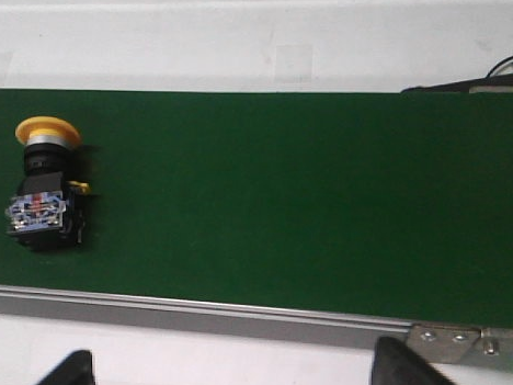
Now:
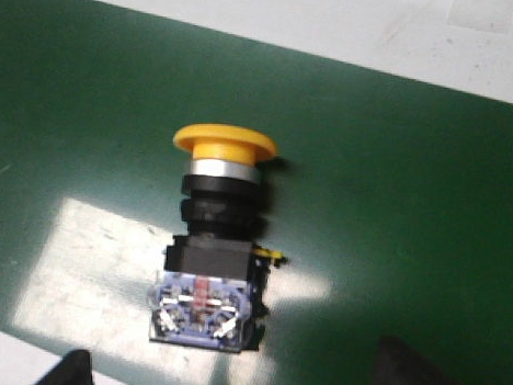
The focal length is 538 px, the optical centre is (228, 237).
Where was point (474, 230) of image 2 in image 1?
[294, 160]
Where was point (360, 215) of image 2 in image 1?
[229, 167]
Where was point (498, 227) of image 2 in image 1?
[307, 155]
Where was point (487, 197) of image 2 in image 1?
[298, 142]
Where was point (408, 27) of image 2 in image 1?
[252, 89]
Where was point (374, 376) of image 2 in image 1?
on the gripper
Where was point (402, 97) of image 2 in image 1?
[240, 103]
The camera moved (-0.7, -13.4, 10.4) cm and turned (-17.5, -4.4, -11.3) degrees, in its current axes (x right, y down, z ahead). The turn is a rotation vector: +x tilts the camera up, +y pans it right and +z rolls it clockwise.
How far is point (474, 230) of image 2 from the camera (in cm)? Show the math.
Same point in image 1: (294, 160)
Lens distortion: small
Without the rotation = (294, 160) rotated by (17.5, 4.4, 11.3) degrees = (378, -1)
Shift in y = -1 - 230 = -231 px
Pixels from centre = -1 - 237 = -238 px
Depth = (focal length × move down - pixels from centre × move ahead) / shift = (538 × (-13.4) - (-238) × 10.4) / (-231) = (-7209.2 - (-2475.2)) / (-231) = -4734 / (-231) = 20.5 cm
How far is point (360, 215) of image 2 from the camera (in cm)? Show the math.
Same point in image 1: (229, 167)
Lens distortion: small
Without the rotation = (229, 167) rotated by (17.5, 4.4, 11.3) degrees = (305, -6)
Shift in y = -6 - 215 = -221 px
Pixels from centre = -6 - 237 = -243 px
Depth = (focal length × move down - pixels from centre × move ahead) / shift = (538 × (-13.4) - (-243) × 10.4) / (-221) = (-7209.2 - (-2527.2)) / (-221) = -4682 / (-221) = 21.2 cm
